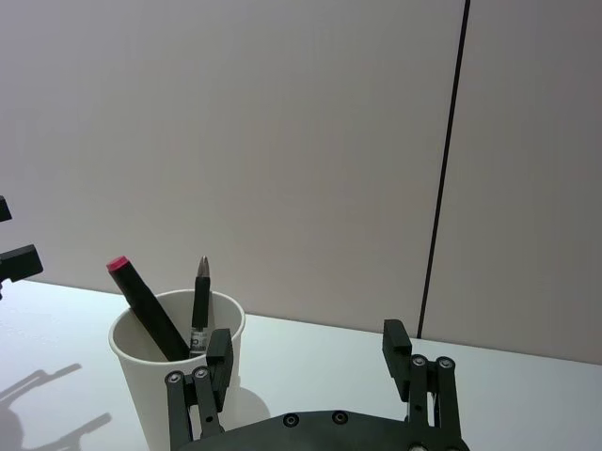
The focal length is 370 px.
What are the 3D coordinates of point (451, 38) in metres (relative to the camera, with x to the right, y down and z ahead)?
(0.129, -0.156, 0.307)

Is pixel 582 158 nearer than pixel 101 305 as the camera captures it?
Yes

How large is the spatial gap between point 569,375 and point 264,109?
40.8 centimetres

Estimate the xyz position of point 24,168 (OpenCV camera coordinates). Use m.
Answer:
(-0.353, -0.074, 0.474)

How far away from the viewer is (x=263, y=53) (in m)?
0.350

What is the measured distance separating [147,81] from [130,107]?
3.8 centimetres

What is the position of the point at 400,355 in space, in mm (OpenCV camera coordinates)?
(41, 52, 147)

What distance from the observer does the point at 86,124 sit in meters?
0.429

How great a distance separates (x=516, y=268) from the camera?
361 millimetres

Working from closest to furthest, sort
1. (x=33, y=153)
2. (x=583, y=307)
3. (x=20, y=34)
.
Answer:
(x=583, y=307) → (x=20, y=34) → (x=33, y=153)

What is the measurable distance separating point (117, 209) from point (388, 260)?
0.335 m

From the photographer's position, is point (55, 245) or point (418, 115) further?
point (55, 245)

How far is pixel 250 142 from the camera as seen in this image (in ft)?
1.266

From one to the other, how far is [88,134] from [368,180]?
32.9 cm

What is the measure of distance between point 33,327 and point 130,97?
0.933 ft

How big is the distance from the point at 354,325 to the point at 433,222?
0.507ft

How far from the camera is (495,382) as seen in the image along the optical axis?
366mm

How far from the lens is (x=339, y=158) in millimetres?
368

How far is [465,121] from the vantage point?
1.072ft

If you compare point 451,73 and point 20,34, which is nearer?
point 451,73

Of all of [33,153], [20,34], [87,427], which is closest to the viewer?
[87,427]

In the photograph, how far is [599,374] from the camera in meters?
0.373

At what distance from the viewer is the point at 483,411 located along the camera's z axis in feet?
1.098
